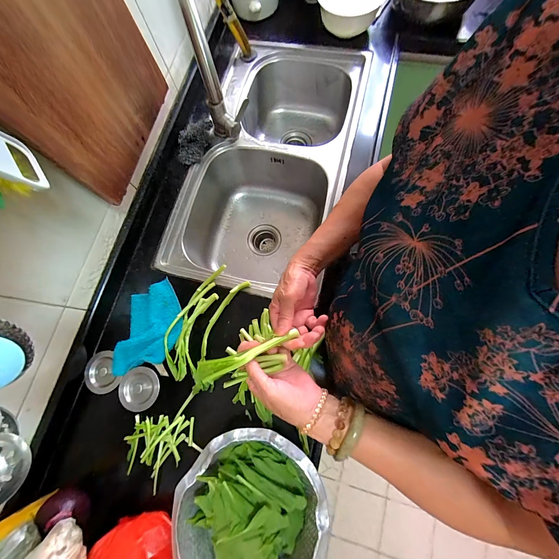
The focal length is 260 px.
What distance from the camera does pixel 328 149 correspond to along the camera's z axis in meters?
0.714

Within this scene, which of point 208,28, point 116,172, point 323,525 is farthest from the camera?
point 208,28

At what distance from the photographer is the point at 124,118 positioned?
0.499 m

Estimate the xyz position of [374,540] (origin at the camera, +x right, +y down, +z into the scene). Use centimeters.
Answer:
(40.9, 113.7, 116.0)

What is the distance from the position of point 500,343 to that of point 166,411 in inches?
23.18

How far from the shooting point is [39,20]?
33.5 cm

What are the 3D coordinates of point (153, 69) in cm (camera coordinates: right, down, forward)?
(-26.9, -44.6, 54.8)

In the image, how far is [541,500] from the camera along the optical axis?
0.162m

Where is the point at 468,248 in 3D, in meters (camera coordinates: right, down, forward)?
(0.134, -0.023, 0.191)

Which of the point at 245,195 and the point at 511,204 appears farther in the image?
the point at 245,195

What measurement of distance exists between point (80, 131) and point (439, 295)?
0.554 metres

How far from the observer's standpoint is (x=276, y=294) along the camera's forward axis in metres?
0.402

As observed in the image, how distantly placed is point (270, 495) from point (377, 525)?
113.1cm

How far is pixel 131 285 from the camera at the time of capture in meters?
0.684

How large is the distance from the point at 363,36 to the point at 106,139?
0.820m

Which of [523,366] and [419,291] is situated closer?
[523,366]

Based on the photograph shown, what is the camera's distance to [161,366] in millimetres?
575

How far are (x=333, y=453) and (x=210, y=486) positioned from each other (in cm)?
23.7

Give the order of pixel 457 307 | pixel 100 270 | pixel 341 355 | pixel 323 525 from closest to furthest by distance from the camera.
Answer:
pixel 457 307
pixel 341 355
pixel 323 525
pixel 100 270

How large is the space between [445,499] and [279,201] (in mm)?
819

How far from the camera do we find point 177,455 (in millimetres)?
519

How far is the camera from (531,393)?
6.30 inches

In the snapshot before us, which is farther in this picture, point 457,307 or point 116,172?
point 116,172
